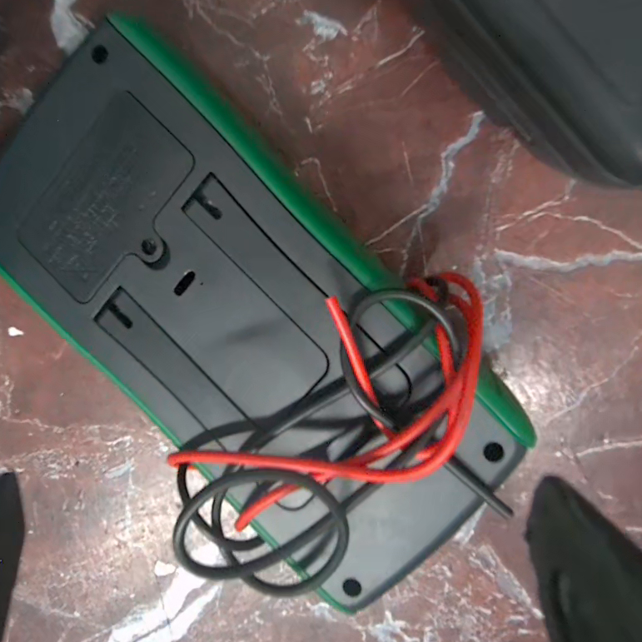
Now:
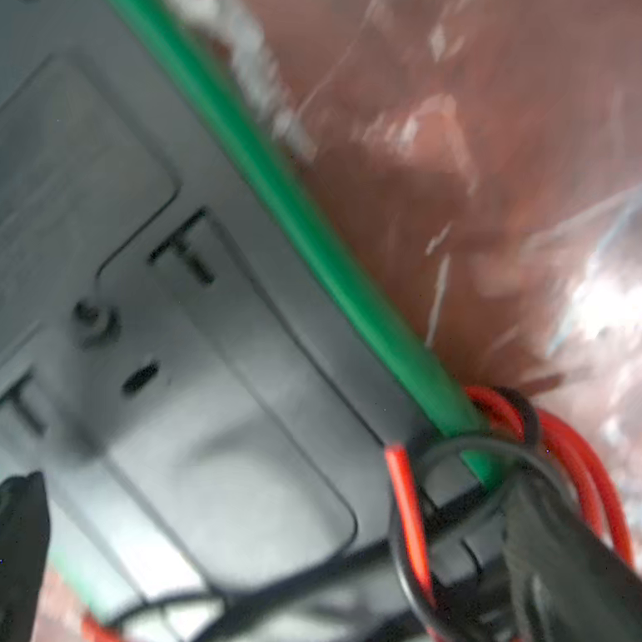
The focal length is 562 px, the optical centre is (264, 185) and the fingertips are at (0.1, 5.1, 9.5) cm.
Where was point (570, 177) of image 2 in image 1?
[387, 200]
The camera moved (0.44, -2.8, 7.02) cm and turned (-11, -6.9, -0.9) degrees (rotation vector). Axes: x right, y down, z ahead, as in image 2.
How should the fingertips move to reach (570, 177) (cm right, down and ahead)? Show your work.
In image 1: (387, 200)
Lens distortion: small
Corrected for the turn = (387, 200) rotated by (11, 6.9, 0.9) degrees = (463, 92)
Disparity in x = 463 − 570 = -107 px
Pixels from centre = 463 − 264 = 199 px
Depth = (focal length × move right − pixels from centre × move ahead) ÷ disparity = (562 × 0.44 − 199 × 7.02) ÷ (-107) = (247.28 − 1396.98) ÷ (-107) = -1149.7 ÷ (-107) = 10.7 cm
Right of the camera = (x − centre x) × depth ÷ focal length = (570 − 264) × 10.7 ÷ 562 = 5.8 cm
Down from the camera = (y − centre y) × depth ÷ focal length = (177 − 185) × 10.7 ÷ 562 = -0.2 cm
From the fingertips = (right, down, depth) − fingertips = (5.8, -0.2, 10.7) − (0.1, 5.1, 9.5) = (5.7, -5.3, 1.2) cm
Between the fingers? no
